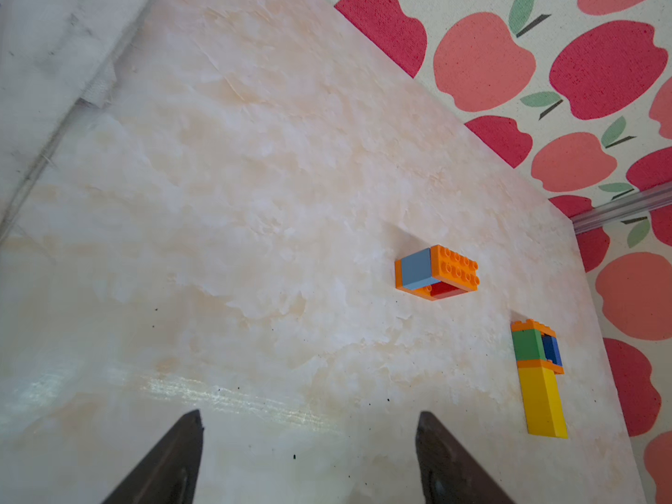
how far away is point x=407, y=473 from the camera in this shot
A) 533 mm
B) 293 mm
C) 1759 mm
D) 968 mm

B)

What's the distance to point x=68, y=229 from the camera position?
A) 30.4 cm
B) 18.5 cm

B)

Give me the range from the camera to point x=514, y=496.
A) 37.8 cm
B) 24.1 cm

A)

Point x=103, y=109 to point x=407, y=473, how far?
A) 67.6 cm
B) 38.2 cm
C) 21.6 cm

B)

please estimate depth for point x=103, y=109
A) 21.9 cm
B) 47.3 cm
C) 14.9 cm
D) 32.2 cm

A)

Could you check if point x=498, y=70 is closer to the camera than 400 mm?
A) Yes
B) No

B)

